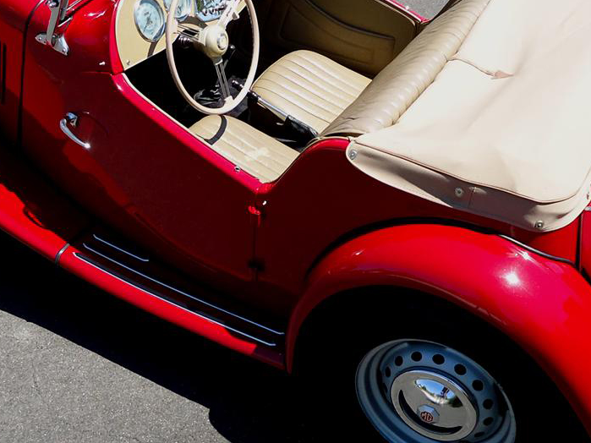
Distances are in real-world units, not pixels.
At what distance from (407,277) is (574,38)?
4.28 feet

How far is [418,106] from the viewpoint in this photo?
3.13 meters

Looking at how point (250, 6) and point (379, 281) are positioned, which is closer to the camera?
point (379, 281)

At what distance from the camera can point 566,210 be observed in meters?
2.73

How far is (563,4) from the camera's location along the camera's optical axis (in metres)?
3.70

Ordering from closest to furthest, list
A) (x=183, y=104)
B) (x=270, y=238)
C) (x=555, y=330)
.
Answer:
(x=555, y=330), (x=270, y=238), (x=183, y=104)

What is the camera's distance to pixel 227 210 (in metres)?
3.30

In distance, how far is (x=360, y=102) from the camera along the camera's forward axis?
10.9 ft

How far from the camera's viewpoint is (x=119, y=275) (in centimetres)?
357

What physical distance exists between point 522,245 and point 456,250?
0.69ft

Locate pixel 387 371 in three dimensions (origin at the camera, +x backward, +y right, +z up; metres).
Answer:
(-3.21, 0.33, -0.54)

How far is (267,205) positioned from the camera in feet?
10.5

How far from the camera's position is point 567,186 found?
2.75m

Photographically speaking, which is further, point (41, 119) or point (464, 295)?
point (41, 119)

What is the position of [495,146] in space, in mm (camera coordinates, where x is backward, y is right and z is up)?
(-2848, 639, 240)

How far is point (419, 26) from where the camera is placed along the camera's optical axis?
428 centimetres

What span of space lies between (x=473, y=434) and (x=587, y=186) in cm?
101

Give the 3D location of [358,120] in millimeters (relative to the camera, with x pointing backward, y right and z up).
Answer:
(-3059, 218, 350)

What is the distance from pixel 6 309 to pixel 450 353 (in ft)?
6.49

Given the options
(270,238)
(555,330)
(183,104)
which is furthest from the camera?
(183,104)

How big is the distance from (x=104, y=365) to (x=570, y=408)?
1.85 meters

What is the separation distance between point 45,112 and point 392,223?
1.57m

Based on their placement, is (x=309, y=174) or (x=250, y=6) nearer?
(x=309, y=174)
